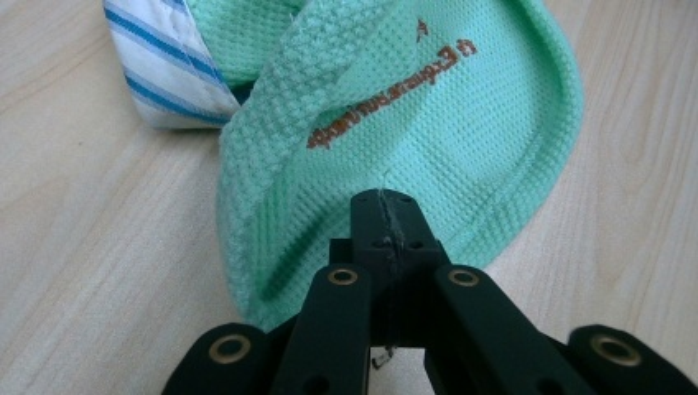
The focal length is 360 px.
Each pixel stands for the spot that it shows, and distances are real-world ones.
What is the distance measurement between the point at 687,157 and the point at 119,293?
212mm

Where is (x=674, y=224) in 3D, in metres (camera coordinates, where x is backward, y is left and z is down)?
(-0.135, -0.123, 0.010)

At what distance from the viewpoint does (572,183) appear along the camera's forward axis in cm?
13.3

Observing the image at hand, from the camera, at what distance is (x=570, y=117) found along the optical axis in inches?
5.28

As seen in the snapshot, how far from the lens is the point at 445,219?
12.0 cm

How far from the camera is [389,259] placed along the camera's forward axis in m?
0.076

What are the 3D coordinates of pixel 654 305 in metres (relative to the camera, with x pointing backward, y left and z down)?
(-0.123, -0.106, 0.037)

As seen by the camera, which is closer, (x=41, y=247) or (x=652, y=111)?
(x=41, y=247)

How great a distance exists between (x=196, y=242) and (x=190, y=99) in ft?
0.137

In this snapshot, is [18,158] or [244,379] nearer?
[244,379]

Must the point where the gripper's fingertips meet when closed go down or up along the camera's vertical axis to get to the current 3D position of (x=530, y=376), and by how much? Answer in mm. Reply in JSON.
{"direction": "down", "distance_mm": 16}

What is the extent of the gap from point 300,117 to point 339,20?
0.81 inches

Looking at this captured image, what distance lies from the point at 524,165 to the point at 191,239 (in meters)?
0.116

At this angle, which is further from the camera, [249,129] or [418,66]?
[418,66]

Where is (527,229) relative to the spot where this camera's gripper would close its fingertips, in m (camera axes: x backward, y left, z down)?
(-0.011, -0.053, 0.004)

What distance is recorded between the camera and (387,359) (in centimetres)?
8.5

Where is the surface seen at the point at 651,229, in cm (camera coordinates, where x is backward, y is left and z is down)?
(-13.2, -11.3, 1.2)

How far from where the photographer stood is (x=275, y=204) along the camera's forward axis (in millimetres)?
88

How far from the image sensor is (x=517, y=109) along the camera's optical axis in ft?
0.453

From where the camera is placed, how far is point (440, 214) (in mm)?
120

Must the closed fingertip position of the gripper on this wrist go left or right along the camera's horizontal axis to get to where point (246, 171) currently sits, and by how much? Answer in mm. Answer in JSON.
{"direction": "left", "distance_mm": 32}

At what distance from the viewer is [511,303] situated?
0.062m

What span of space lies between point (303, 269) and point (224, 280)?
0.025 m

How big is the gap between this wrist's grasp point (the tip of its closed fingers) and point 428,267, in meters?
0.039

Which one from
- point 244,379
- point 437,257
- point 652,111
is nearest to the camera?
point 244,379

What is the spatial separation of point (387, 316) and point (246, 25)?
90 millimetres

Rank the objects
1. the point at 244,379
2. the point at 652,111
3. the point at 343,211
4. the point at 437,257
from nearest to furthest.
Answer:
the point at 244,379 → the point at 437,257 → the point at 343,211 → the point at 652,111
